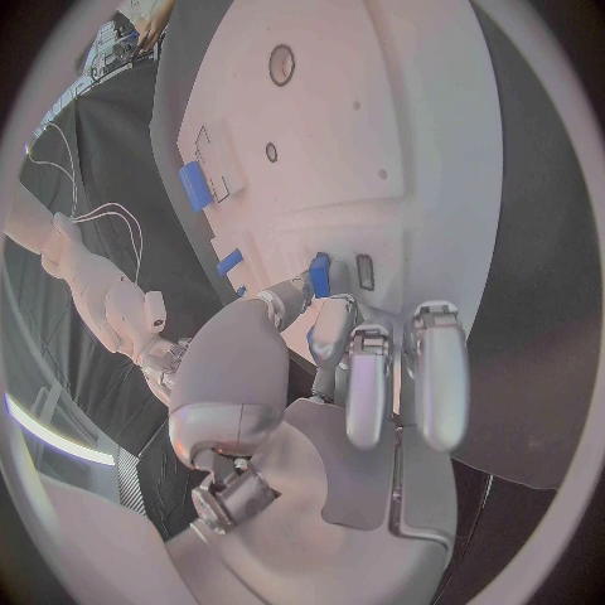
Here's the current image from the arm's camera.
Camera distance of the point at (284,255), in m? Leave out the unit.
Answer: 0.181
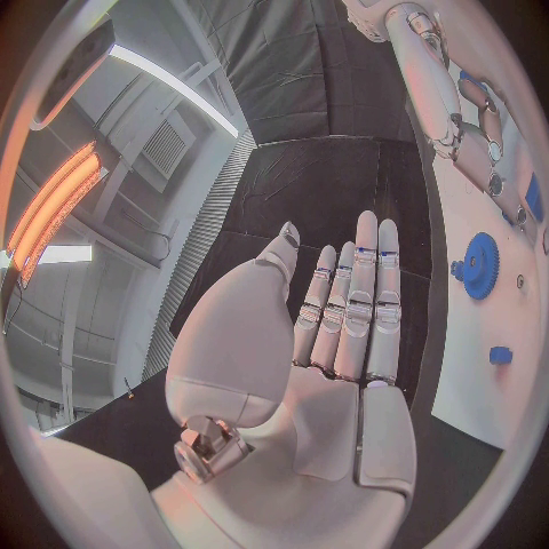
Camera distance of the point at (311,148), in m? Leave out the unit.
Answer: 1.048
